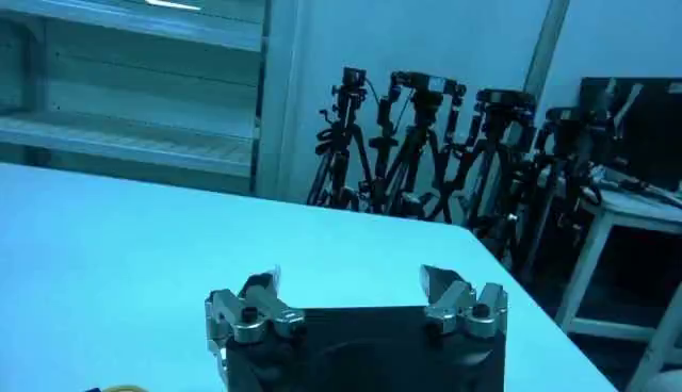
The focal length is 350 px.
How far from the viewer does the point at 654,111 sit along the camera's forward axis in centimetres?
105.2
